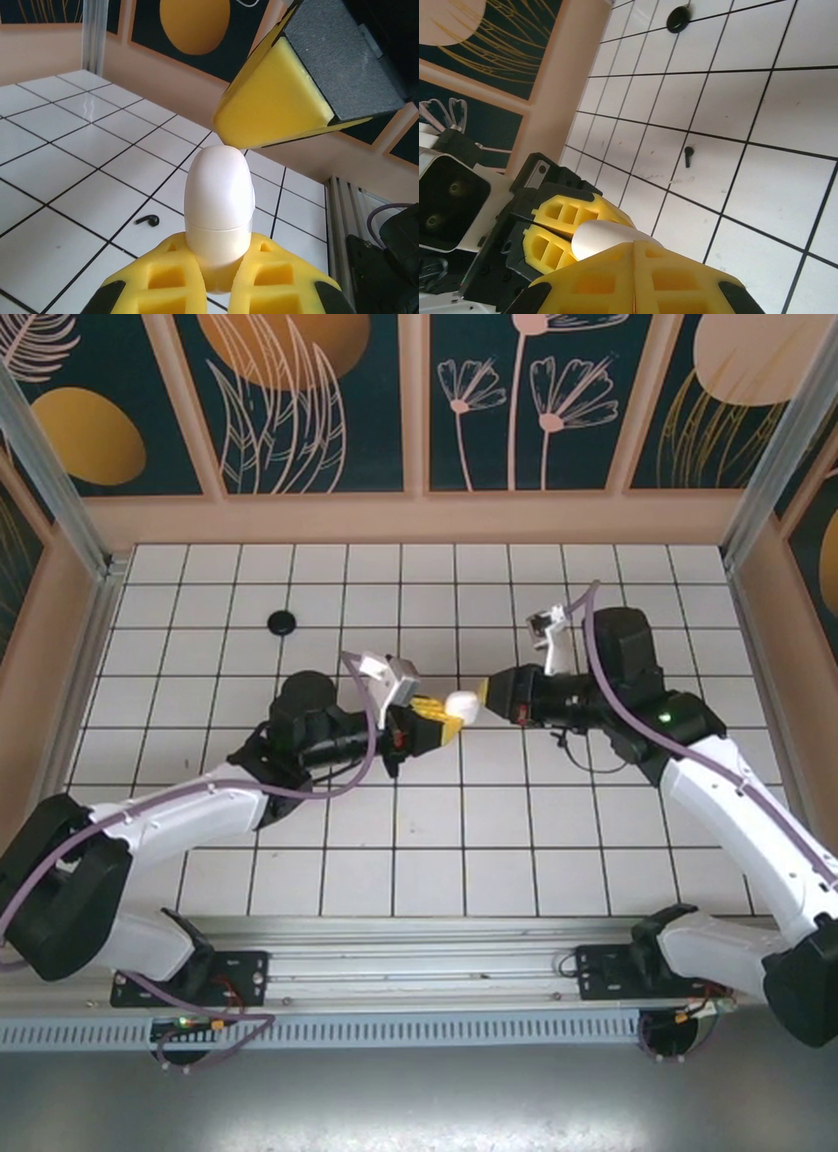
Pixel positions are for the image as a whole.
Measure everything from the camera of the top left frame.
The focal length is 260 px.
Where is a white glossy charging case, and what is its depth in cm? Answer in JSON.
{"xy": [218, 195], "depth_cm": 6.9}
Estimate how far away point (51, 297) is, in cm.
25.9
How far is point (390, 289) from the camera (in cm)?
35.5
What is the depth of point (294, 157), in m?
0.68
